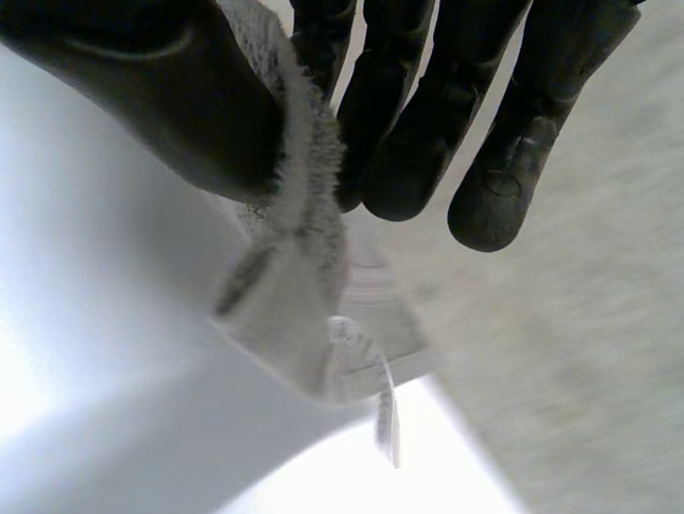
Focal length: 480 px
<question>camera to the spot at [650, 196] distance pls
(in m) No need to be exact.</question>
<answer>0.53 m from the camera.</answer>
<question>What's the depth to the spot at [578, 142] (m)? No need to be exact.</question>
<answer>0.56 m.</answer>
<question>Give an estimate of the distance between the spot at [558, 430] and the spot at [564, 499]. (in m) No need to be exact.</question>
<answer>Best guess: 0.09 m.</answer>
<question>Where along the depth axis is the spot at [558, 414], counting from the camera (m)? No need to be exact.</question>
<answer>Depth: 0.60 m.</answer>
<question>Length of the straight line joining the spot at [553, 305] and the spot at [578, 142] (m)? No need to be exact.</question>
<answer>About 0.19 m apart.</answer>
